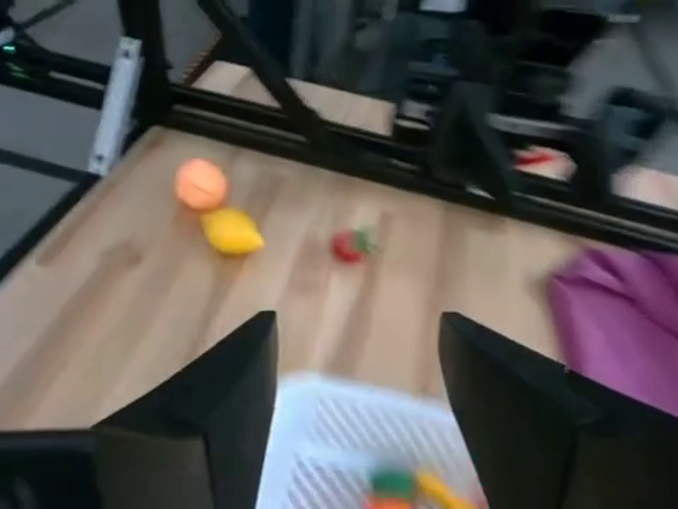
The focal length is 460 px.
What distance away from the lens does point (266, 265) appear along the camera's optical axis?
17.64 inches

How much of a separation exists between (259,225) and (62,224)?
0.19 metres

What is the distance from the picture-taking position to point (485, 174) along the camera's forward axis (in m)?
0.29

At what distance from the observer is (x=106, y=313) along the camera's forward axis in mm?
388

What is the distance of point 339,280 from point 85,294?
0.753 feet

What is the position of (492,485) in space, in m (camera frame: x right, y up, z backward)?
(0.028, -0.043, -0.086)

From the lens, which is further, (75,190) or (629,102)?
(75,190)

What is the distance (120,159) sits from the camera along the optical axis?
0.52 m

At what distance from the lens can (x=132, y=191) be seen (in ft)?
1.60

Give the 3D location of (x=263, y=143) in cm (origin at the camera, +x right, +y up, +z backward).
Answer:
(-9.3, 13.6, -56.1)

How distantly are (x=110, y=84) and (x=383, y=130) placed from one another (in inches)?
13.26

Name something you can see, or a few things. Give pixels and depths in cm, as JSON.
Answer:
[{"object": "tub", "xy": [358, 453], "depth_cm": 33.3}, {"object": "lemon", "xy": [230, 231], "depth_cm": 43.1}, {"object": "berry", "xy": [351, 246], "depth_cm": 45.6}]

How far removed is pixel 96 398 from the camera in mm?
341

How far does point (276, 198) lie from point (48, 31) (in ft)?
8.52

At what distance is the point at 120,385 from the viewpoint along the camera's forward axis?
0.35m

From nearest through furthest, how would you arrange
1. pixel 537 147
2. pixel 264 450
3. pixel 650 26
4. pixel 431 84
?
pixel 264 450, pixel 431 84, pixel 537 147, pixel 650 26

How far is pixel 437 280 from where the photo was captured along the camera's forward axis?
1.535 feet

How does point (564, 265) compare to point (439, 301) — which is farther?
point (564, 265)
